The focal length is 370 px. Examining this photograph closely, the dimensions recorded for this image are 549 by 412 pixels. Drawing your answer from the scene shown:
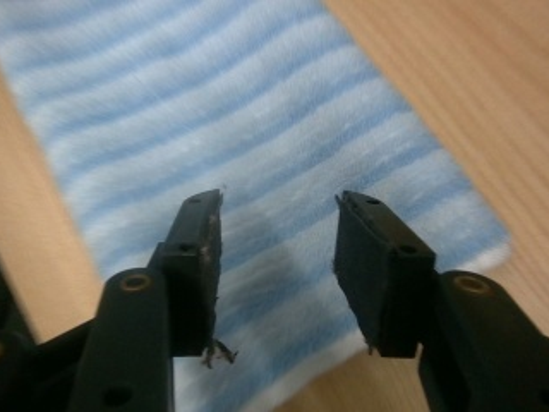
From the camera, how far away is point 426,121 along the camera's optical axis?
0.561 feet

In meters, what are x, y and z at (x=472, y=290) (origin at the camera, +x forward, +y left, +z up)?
(0.072, -0.036, -0.016)

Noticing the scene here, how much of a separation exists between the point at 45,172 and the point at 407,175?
0.16m

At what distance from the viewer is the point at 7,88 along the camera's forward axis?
0.551 feet

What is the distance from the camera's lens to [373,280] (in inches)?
3.27

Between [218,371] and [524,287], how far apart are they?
0.408ft

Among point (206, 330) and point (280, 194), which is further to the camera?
point (280, 194)

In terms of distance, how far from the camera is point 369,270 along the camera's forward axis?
0.08 metres

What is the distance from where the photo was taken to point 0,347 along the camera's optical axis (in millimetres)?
53

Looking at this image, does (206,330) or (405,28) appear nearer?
(206,330)

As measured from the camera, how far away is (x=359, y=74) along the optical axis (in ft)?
0.57

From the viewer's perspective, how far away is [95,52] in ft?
0.57

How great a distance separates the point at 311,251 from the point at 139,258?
71 millimetres

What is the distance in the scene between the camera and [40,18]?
0.18 metres

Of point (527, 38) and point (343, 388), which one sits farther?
point (527, 38)

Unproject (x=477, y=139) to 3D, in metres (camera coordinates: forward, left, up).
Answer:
(0.170, -0.088, 0.029)

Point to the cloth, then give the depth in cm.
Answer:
(223, 146), 16.4 cm

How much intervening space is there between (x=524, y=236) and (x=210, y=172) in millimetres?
132
